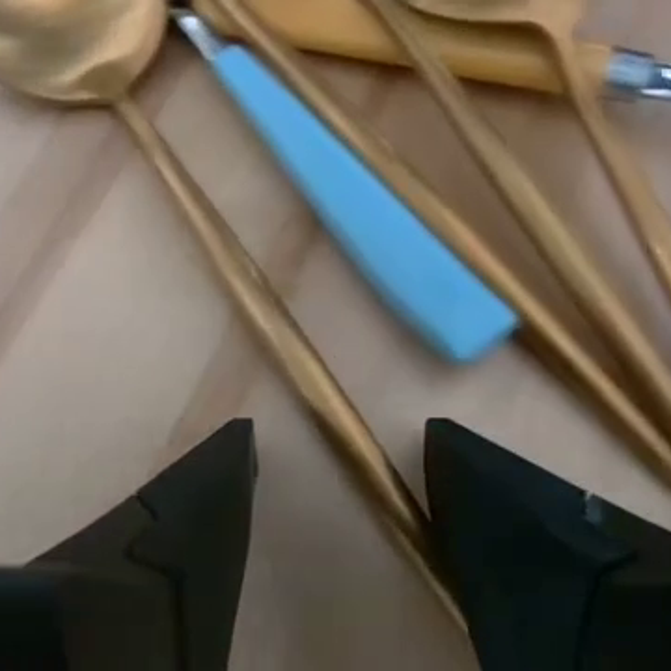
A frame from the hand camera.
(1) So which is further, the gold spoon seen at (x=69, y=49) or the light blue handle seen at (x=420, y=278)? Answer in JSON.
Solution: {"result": "gold spoon"}
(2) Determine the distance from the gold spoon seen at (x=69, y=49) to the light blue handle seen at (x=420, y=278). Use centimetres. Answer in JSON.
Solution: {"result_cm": 9}
